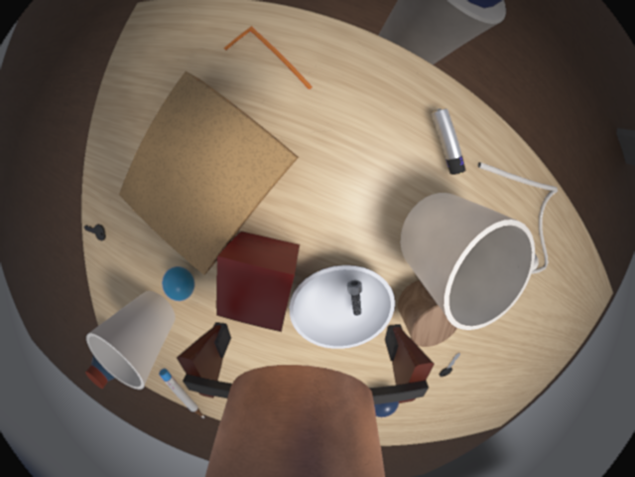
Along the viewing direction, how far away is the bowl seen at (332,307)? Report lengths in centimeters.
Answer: 19.8 centimeters from the camera.
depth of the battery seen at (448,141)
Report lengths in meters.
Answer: Roughly 0.139 meters from the viewpoint.
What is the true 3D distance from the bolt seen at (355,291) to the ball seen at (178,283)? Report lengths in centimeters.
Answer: I get 14.6 centimeters.
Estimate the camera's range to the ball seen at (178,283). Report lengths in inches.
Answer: Roughly 6.5 inches.
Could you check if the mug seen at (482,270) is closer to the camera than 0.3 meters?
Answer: Yes
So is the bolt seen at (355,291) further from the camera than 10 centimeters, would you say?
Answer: Yes
